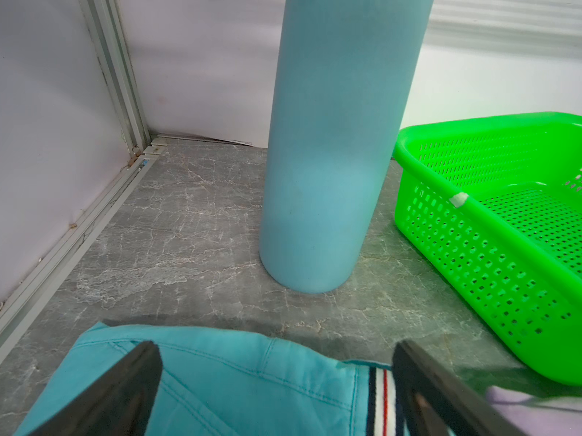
What's the distance from my viewpoint to the spot at x=530, y=348?
Answer:
Around 20.1 cm.
What's the distance from my viewpoint to the spot at x=351, y=151?
Answer:
Around 14.8 cm.
What's the distance from my viewpoint to the spot at x=331, y=253?
Answer:
Around 19.8 cm.
What's the distance from my viewpoint to the spot at x=283, y=121?
Answer:
Around 14.9 cm.
What's the distance from my viewpoint to the spot at x=505, y=206?
Answer:
Around 37.5 cm.
